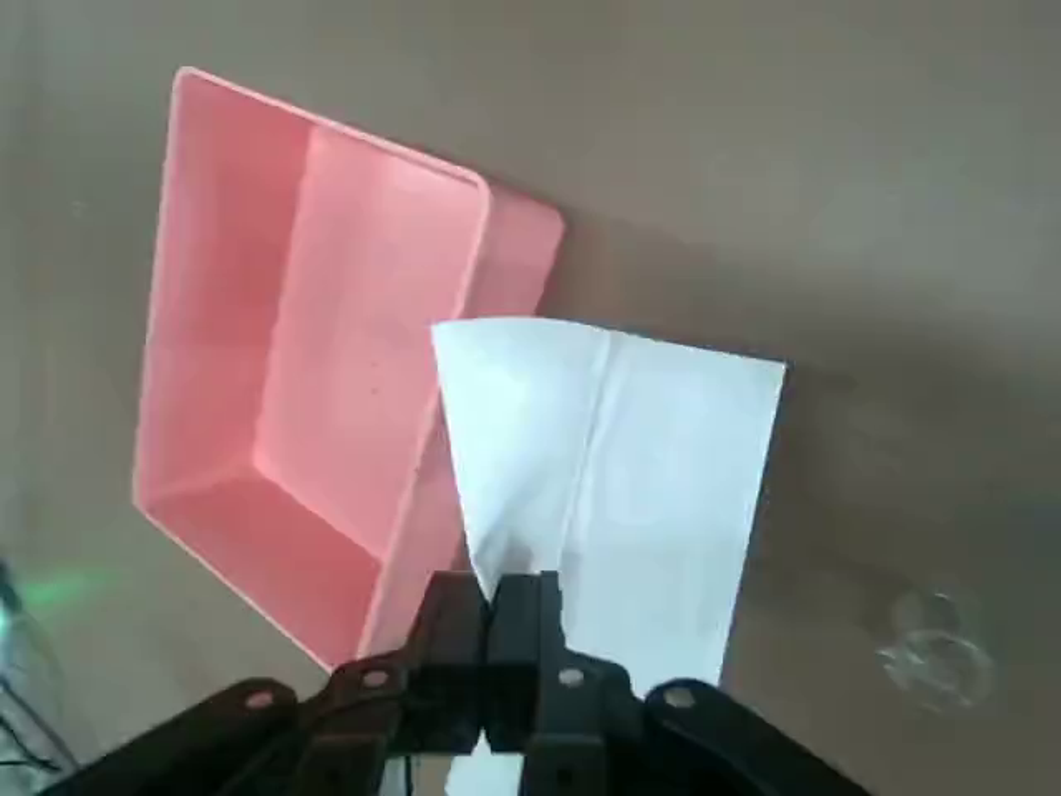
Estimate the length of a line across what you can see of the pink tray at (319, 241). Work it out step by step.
True size ≈ 32.9 cm
Edge pixels: (227, 581), (375, 138)
Apparent size = √((375 − 227)² + (581 − 138)²) = 467 px
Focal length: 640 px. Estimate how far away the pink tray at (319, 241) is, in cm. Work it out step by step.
Distance from the camera = focal length × true size / apparent size = 640 × 32.9 / 467 = 45.1 cm
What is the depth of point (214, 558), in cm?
46.1
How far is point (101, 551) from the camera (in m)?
0.736
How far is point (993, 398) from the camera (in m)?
0.300
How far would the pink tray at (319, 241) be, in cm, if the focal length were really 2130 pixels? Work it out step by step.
Distance from the camera = focal length × true size / apparent size = 2130 × 32.9 / 467 = 150.1 cm
